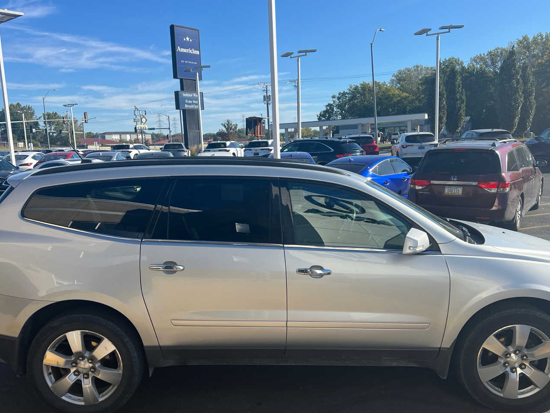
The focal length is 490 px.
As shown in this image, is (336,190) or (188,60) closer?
(336,190)

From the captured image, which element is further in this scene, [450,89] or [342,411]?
[450,89]

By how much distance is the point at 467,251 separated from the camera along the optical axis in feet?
11.4

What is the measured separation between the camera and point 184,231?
11.3 ft

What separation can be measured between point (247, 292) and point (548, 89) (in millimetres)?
71930

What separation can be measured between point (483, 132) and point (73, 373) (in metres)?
22.4

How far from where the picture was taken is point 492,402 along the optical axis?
3483mm

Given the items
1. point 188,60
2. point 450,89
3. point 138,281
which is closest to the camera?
point 138,281

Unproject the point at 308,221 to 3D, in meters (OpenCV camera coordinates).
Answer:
(0.24, 0.11, 3.54)

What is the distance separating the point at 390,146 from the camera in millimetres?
57173

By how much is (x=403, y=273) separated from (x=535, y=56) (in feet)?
284

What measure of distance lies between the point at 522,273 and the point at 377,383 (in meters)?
1.43

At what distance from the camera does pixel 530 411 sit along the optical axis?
11.6 ft

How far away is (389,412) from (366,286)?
0.97 metres

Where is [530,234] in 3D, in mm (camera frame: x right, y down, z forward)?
(5200, 569, 9984)

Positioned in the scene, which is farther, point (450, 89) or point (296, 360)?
point (450, 89)

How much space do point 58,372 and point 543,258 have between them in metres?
3.60

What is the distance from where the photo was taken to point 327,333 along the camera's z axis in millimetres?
3400

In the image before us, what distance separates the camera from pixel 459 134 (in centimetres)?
6454

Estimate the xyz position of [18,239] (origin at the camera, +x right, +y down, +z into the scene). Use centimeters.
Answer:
(-182, 23, 343)

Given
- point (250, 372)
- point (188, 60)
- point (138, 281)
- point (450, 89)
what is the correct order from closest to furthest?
point (138, 281) < point (250, 372) < point (188, 60) < point (450, 89)

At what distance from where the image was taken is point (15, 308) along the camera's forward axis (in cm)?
338

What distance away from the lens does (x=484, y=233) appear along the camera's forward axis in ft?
13.5
